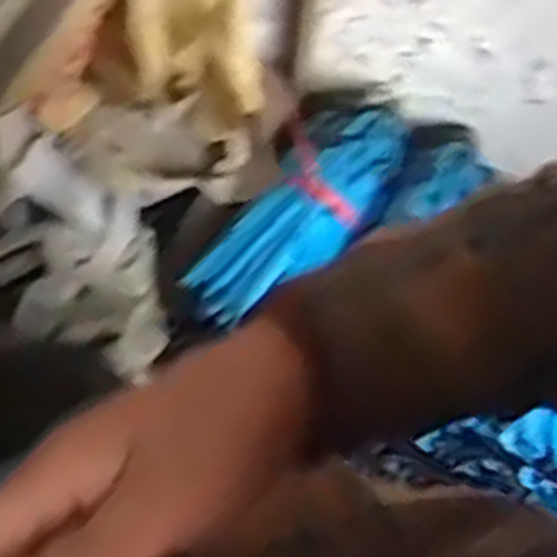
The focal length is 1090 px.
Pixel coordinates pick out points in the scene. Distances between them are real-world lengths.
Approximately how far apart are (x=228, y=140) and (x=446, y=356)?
0.64m

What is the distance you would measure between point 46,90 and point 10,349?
246 mm

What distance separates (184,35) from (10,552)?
742mm

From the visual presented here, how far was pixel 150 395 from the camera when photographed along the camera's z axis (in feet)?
1.10

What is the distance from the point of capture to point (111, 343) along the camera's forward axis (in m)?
1.01

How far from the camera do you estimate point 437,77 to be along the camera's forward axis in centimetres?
107.9

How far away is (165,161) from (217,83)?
117 mm

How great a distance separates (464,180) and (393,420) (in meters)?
0.72

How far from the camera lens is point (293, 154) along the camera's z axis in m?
1.07

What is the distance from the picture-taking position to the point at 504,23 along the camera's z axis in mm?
978

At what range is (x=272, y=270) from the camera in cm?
102.7

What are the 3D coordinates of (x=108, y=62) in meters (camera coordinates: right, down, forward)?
(-0.158, -0.200, 1.000)

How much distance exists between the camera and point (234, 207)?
3.303ft

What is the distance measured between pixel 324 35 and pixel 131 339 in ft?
1.19

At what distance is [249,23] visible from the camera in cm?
113.1

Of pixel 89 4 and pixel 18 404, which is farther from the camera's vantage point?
pixel 18 404

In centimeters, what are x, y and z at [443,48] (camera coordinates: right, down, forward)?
(15.4, -21.7, 104.2)

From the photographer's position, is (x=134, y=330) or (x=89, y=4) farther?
(x=134, y=330)

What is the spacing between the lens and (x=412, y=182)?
1072 millimetres

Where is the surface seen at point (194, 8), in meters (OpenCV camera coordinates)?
(-0.077, -0.245, 0.985)
